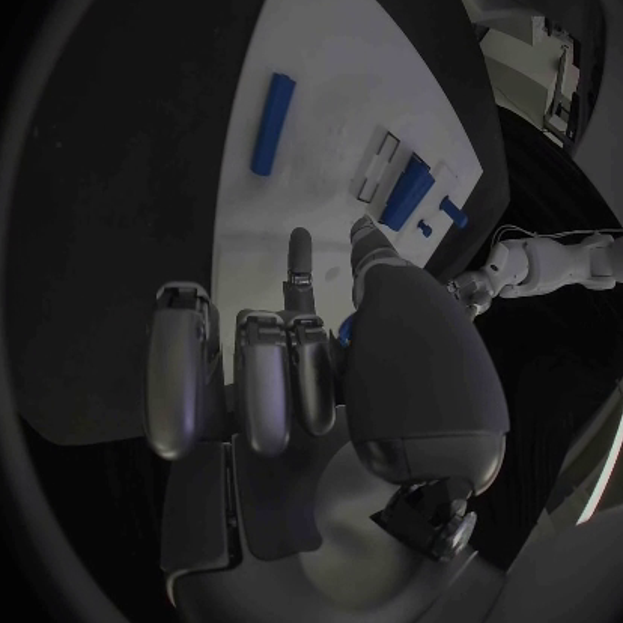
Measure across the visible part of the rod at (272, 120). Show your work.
Real span ≈ 5.1 cm
Opposite edges: (257, 173), (285, 76)
Span in pixels = √((285 - 257)² + (173 - 76)²) = 101 px
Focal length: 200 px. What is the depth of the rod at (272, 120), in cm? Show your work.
Depth = focal length · real span / span in pixels = 200 · 5.1 / 101 = 10.1 cm
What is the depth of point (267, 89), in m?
0.098
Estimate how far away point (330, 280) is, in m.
0.234
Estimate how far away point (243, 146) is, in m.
0.113
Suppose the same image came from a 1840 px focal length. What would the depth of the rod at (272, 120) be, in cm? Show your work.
Depth = focal length · real span / span in pixels = 1840 · 5.1 / 101 = 92.9 cm
